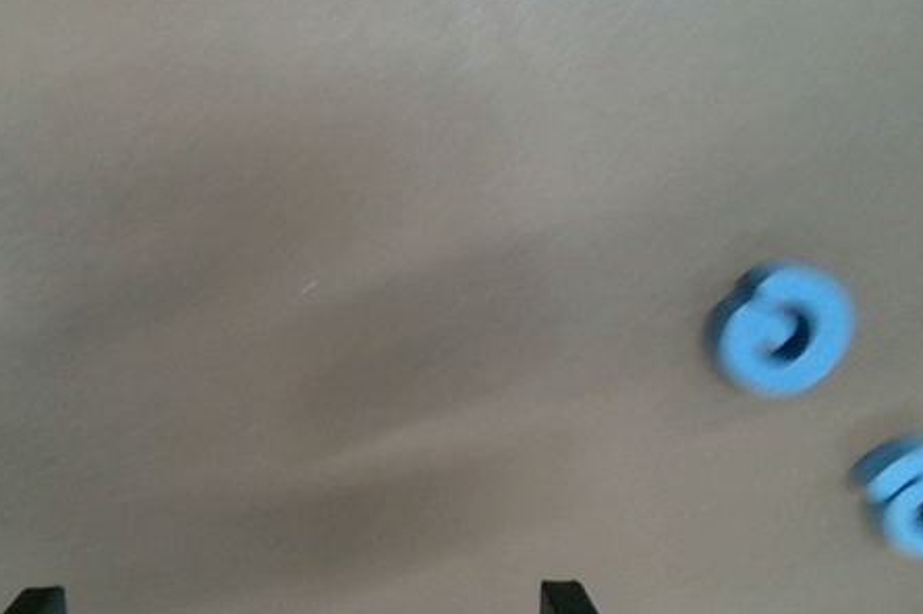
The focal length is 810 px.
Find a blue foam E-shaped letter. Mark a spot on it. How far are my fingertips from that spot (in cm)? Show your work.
Where the fingertips would meet: pixel (304, 598), depth ≈ 16.4 cm
Blue foam E-shaped letter: pixel (782, 328), depth ≈ 20.0 cm
Forward = object depth - fingertip depth = 20.0 - 16.4 = 3.6 cm
Right of the fingertips ≈ 11.8 cm
Down from the fingertips ≈ -5.4 cm
Distance = √(forward² + right² + down²) = √(3.6² + 11.8² + (-5.4)²) = 13.5 cm
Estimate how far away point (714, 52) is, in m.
0.188
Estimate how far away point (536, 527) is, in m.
0.221
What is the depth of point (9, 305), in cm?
20.1
